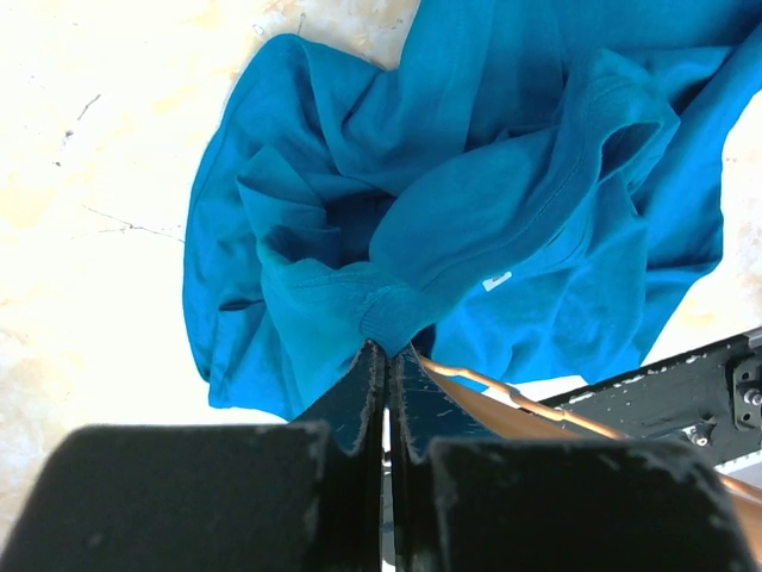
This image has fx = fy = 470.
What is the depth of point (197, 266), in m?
0.28
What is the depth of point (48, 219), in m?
0.27
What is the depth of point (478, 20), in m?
0.24
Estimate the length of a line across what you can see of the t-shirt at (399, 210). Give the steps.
Physical span: about 34.6 cm
Opposite edges: (188, 210), (720, 210)
Span in the image = 720 - 188 = 532 px
